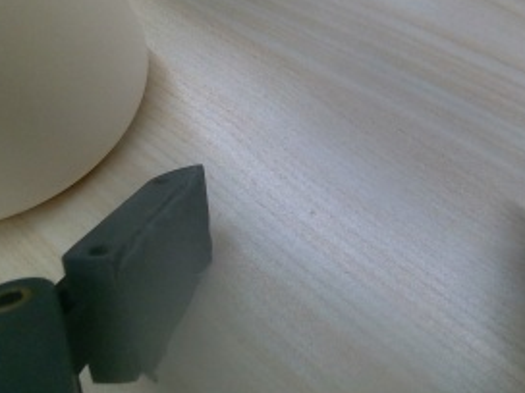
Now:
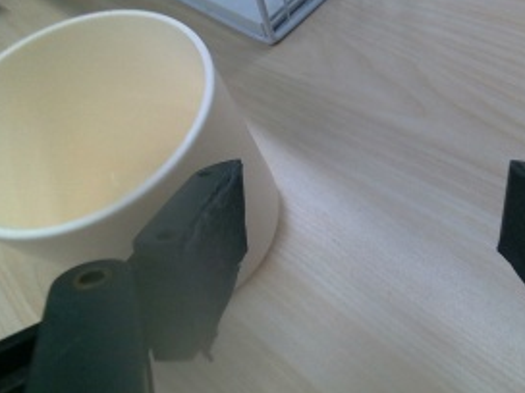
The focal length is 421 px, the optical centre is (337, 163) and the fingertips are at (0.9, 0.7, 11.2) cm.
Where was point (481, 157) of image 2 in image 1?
[467, 33]
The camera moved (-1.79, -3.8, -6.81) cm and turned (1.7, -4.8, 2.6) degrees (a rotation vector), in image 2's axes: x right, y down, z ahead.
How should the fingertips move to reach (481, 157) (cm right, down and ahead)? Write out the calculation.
In image 1: (467, 33)
Lens distortion: small
Without the rotation = (467, 33) rotated by (-1.7, 4.8, -2.6) degrees = (499, 36)
Disparity in y = 36 - 157 = -121 px
Pixels from centre = 36 - 163 = -127 px
Depth = (focal length * move down - pixels from centre * move ahead) / disparity = (421 * (-3.8) - (-127) * (-6.81)) / (-121) = (-1599.8 - 864.87) / (-121) = -2464.67 / (-121) = 20.4 cm
Right of the camera = (x - centre x) * depth / focal length = (481 - 337) * 20.4 / 421 = 7.0 cm
Down from the camera = (y - centre y) * depth / focal length = (157 - 163) * 20.4 / 421 = -0.3 cm
Offset = (right, down, depth) - fingertips = (7.0, -0.3, 20.4) - (0.9, 0.7, 11.2) = (6.1, -1.0, 9.2) cm
Would the fingertips close on that exact spot? no
